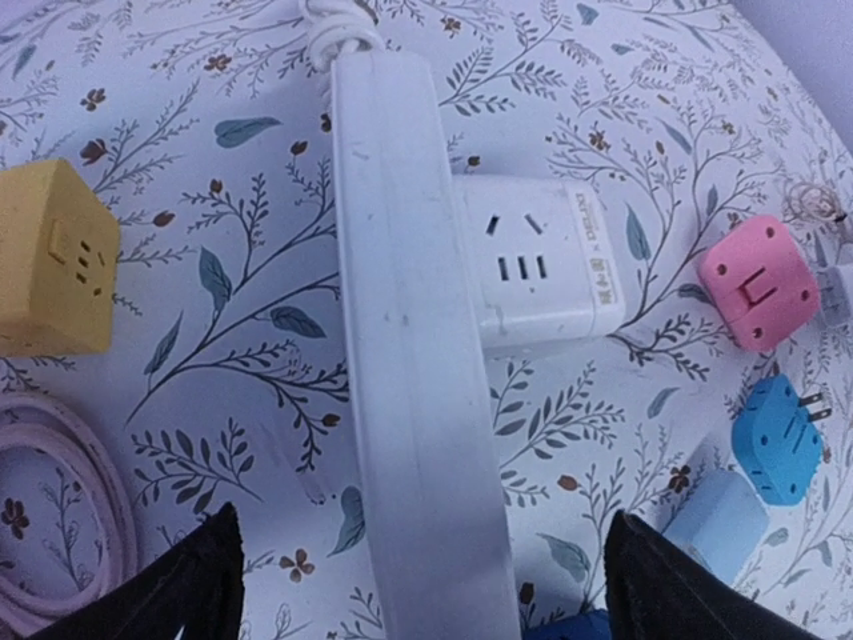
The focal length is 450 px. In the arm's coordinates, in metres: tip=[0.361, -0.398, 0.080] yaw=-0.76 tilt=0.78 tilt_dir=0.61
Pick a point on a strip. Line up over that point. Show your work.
Strip: pixel (413, 374)
Going straight down, the gripper lands at: (424, 544)
Gap right in the image: about -0.004 m
Gap up in the image: about 0.038 m
Image right, in the arm's axes = (cos(yaw), sin(yaw)) = (cos(-0.76), sin(-0.76)) = (0.725, -0.689)
Image up, in the arm's axes = (-sin(yaw), cos(yaw)) = (0.689, 0.725)
Move = gap right * image right + gap up * image up = -0.004 * (0.725, -0.689) + 0.038 * (0.689, 0.725) = (0.023, 0.030) m
Target = tip + move = (0.361, -0.398) + (0.023, 0.030) = (0.384, -0.368) m
Length of the move = sqrt(0.023^2 + 0.030^2) = 0.038 m
Lined up to begin with (within 0.02 m)? 0.038 >= 0.02, so no
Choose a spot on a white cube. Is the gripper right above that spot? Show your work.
White cube: pixel (533, 266)
Going straight down, the gripper lands at: (424, 544)
Gap right in the image: about 0.035 m
Gap up in the image: about 0.075 m
Image right, in the arm's axes = (cos(yaw), sin(yaw)) = (cos(-0.76), sin(-0.76)) = (0.725, -0.689)
Image up, in the arm's axes = (-sin(yaw), cos(yaw)) = (0.689, 0.725)
Move = gap right * image right + gap up * image up = 0.035 * (0.725, -0.689) + 0.075 * (0.689, 0.725) = (0.077, 0.030) m
Target = tip + move = (0.361, -0.398) + (0.077, 0.030) = (0.438, -0.368) m
Length of the move = sqrt(0.077^2 + 0.030^2) = 0.083 m
Lined up (within 0.02 m)? 0.083 >= 0.02, so no
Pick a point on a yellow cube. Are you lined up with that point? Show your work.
Yellow cube: pixel (53, 252)
Going straight down, the gripper lands at: (424, 544)
Gap right in the image: about -0.119 m
Gap up in the image: about 0.074 m
Image right, in the arm's axes = (cos(yaw), sin(yaw)) = (cos(-0.76), sin(-0.76)) = (0.725, -0.689)
Image up, in the arm's axes = (-sin(yaw), cos(yaw)) = (0.689, 0.725)
Move = gap right * image right + gap up * image up = -0.119 * (0.725, -0.689) + 0.074 * (0.689, 0.725) = (-0.035, 0.136) m
Target = tip + move = (0.361, -0.398) + (-0.035, 0.136) = (0.326, -0.262) m
Length of the move = sqrt((-0.035)^2 + 0.136^2) = 0.140 m
Lined up (within 0.02 m)? 0.140 >= 0.02, so no
